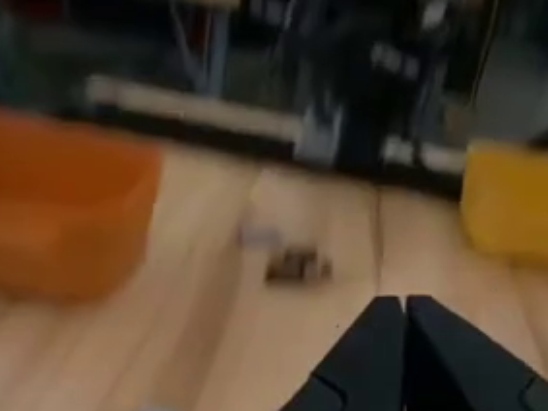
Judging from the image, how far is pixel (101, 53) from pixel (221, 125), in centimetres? It comes to 302.7 cm.
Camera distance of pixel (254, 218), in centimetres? Approximately 63.0 cm.
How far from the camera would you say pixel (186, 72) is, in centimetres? It's about 359.2 cm away.
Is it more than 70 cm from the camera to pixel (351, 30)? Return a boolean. false
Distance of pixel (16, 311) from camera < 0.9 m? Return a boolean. true
